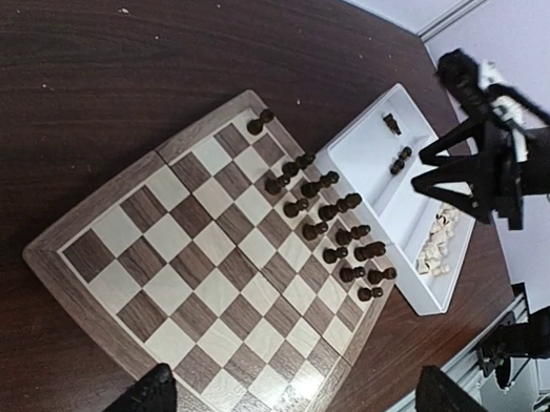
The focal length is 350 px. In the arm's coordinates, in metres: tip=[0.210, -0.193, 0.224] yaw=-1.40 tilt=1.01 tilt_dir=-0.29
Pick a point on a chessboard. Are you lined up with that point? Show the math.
Chessboard: pixel (182, 265)
Spot straight below the gripper: (146, 358)
Offset right in the picture ~ 0.017 m
Offset up in the picture ~ 0.079 m
Picture right, in the arm's axes = (cos(yaw), sin(yaw)) = (cos(-1.40), sin(-1.40)) = (0.170, -0.985)
Picture up, in the arm's axes = (-sin(yaw), cos(yaw)) = (0.985, 0.170)
Move = offset right * picture right + offset up * picture up = 0.017 * (0.170, -0.985) + 0.079 * (0.985, 0.170) = (0.081, -0.003) m
Goal = tip + move = (0.210, -0.193) + (0.081, -0.003) = (0.291, -0.196) m
Distance to move = sqrt(0.081**2 + (-0.003)**2) = 0.081 m
Lined up (within 0.02 m)? 0.081 >= 0.02, so no
